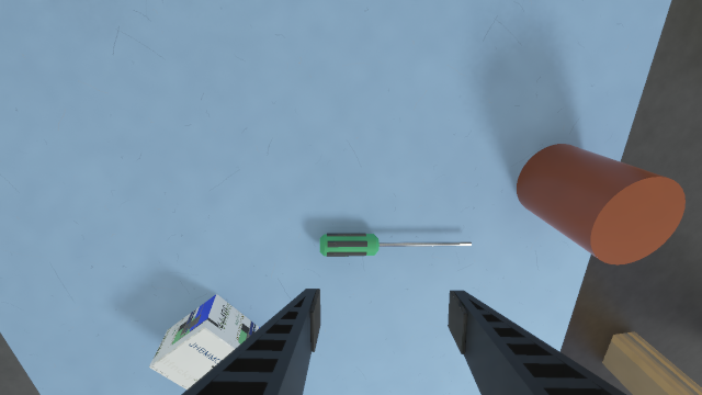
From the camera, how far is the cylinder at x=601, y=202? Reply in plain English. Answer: The camera's distance to the cylinder at x=601, y=202 comes out to 0.186 metres.
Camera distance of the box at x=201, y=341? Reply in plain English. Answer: The box at x=201, y=341 sits 0.233 metres from the camera.
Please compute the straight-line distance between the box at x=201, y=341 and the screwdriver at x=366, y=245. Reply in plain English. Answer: The Euclidean distance from the box at x=201, y=341 to the screwdriver at x=366, y=245 measures 0.138 metres.
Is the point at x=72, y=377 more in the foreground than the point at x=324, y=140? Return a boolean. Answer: false
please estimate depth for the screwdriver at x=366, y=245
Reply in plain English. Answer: The scene depth at the screwdriver at x=366, y=245 is 0.241 metres.
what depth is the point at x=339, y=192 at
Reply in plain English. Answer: Along the camera's viewing axis, the point at x=339, y=192 is 0.240 metres out.
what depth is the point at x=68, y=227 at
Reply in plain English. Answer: The point at x=68, y=227 appears at a camera distance of 0.224 metres.
